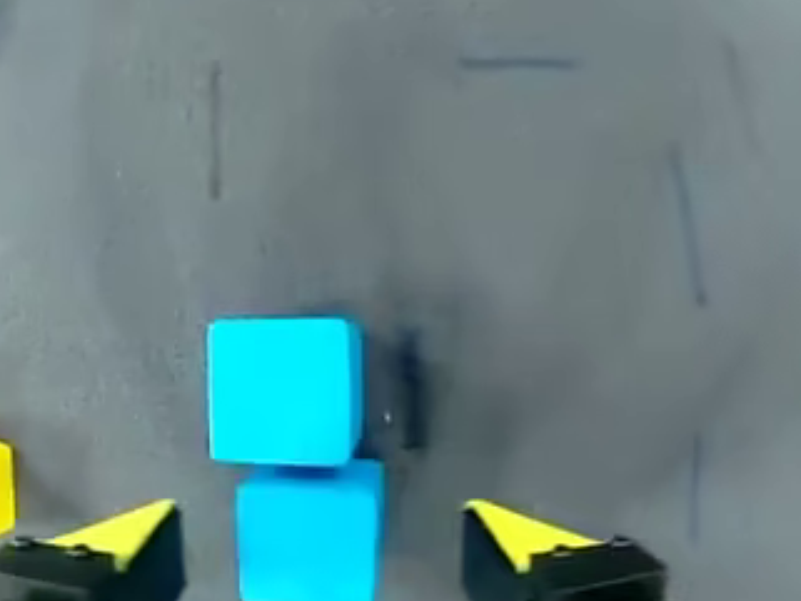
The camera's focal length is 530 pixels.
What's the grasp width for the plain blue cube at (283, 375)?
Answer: ~3 cm
